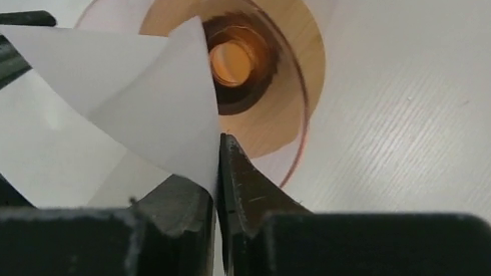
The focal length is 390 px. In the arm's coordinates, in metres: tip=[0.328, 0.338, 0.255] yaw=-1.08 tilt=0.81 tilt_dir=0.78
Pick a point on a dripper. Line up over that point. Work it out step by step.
Dripper: at (304, 115)
Where the gripper would land: (263, 100)
Gap right in the picture ≈ 0.027 m
Gap up in the picture ≈ -0.009 m
Picture right, in the arm's axes = (cos(yaw), sin(yaw)) = (cos(-1.08), sin(-1.08)) = (0.471, -0.882)
Picture up, in the arm's axes = (-sin(yaw), cos(yaw)) = (0.882, 0.471)
Move = gap right × picture right + gap up × picture up = 0.027 × (0.471, -0.882) + (-0.009) × (0.882, 0.471) = (0.005, -0.028) m
Target = tip + move = (0.328, 0.338) + (0.005, -0.028) = (0.333, 0.310) m
Distance to move = √(0.005² + (-0.028)²) = 0.028 m
Lined up before the move (within 0.02 m)? 0.028 ≥ 0.02, so no
